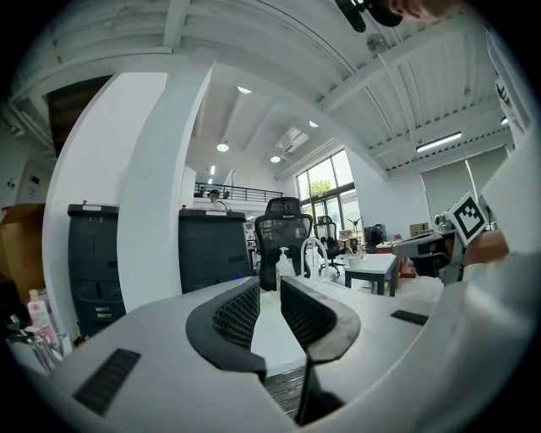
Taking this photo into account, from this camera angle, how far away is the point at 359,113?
1568 mm

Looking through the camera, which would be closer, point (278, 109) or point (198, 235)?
point (198, 235)

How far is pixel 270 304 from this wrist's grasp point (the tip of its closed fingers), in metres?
0.664

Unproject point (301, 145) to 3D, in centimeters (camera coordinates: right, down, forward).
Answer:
(155.3, -363.5, 607.8)

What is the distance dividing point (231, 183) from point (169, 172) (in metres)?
6.098

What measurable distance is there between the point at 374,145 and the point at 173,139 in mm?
3799

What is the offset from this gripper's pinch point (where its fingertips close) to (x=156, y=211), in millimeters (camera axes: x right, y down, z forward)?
(-442, -71, 278)

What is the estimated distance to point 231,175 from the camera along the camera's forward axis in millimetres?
6113

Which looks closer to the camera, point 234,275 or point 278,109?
point 234,275

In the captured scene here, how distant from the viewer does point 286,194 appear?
23.794 ft

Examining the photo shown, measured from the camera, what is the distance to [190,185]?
1.701 meters

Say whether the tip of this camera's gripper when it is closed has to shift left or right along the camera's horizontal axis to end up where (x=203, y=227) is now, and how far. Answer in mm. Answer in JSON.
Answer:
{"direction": "left", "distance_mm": 435}

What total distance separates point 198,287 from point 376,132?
144.03 inches

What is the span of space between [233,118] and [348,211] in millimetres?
6187

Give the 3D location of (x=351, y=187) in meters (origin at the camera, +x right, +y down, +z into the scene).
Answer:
(3.403, -1.209, 4.876)

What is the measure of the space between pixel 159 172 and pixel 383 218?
5.600 m

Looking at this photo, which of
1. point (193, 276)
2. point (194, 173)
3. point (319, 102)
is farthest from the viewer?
point (194, 173)

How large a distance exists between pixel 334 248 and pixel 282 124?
5.279 metres

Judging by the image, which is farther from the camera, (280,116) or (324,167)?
(324,167)

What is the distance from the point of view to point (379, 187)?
3.833 meters

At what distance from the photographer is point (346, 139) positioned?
1936 millimetres

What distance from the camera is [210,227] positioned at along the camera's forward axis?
0.771 m

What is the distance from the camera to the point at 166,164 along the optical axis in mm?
420

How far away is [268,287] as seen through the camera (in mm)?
1024

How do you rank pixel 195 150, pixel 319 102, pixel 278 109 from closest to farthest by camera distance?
pixel 319 102, pixel 278 109, pixel 195 150

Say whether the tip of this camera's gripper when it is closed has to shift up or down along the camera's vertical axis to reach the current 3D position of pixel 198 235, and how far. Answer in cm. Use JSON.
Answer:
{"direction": "down", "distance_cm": 7.0}

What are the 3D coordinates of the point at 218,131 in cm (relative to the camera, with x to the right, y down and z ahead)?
(-239.3, -380.7, 492.0)
